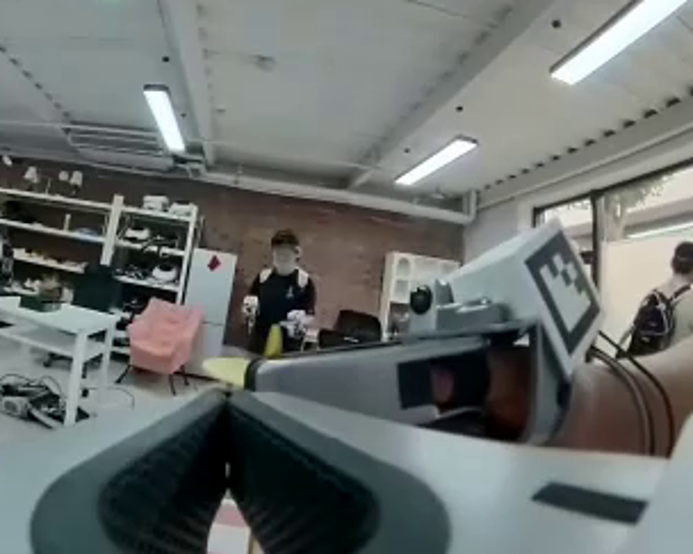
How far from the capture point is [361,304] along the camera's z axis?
4.720 m

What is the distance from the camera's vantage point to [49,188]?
10.217 ft

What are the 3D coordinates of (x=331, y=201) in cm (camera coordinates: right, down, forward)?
(-17.1, -99.7, 464.3)

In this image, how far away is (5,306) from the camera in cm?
140.4

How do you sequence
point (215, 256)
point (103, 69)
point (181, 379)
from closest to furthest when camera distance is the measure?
point (103, 69) < point (181, 379) < point (215, 256)

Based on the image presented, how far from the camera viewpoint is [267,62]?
90.86 inches

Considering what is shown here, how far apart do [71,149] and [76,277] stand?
5.864ft

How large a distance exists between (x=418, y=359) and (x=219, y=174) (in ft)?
14.426

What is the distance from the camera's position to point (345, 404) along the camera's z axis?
146mm

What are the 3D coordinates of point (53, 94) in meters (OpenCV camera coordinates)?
(-2.952, -1.931, 2.399)

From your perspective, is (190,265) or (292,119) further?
(190,265)

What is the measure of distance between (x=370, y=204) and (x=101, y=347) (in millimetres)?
3645

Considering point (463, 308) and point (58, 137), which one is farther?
point (58, 137)

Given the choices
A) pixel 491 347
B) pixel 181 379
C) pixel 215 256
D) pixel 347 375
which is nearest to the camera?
pixel 347 375

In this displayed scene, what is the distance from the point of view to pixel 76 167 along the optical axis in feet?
11.167

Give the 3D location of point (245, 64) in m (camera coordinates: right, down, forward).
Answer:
(-0.693, -1.659, 2.314)

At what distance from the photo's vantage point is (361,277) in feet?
15.524

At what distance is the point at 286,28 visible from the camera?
1.937 m

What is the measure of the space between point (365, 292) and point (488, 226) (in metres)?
1.881

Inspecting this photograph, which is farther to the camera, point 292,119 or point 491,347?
point 292,119

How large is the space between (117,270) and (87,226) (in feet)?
2.517

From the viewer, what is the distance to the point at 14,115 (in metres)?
2.569

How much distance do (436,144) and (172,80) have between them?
2761 mm
